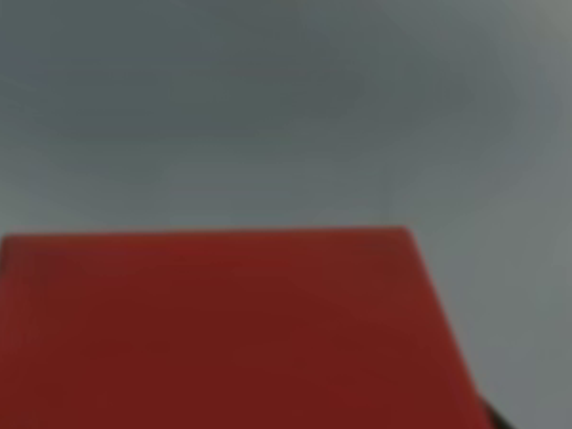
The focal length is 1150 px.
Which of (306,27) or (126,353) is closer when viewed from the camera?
(126,353)

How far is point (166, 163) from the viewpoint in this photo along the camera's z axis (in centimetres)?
19.9

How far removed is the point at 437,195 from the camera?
204 mm

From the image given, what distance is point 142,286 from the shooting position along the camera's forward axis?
0.103 m

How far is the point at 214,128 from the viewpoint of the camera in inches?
7.73

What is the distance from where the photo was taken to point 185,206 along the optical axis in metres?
0.204

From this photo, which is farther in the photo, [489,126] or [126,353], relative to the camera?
[489,126]

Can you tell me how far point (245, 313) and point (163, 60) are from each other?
97 mm

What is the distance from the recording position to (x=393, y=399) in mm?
94

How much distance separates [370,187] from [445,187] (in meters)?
0.013

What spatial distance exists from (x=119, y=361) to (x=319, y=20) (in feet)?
0.343

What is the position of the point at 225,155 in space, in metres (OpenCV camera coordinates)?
(-0.010, -0.010, 0.199)

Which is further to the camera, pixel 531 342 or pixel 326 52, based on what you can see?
pixel 531 342

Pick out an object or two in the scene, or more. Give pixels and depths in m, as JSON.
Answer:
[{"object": "red cube", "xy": [225, 393], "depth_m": 0.093}]

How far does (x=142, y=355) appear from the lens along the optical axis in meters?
0.095

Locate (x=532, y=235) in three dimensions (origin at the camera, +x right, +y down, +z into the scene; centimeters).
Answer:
(4.3, 0.3, 20.9)

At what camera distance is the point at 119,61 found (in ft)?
0.623

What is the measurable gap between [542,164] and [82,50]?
0.263 ft
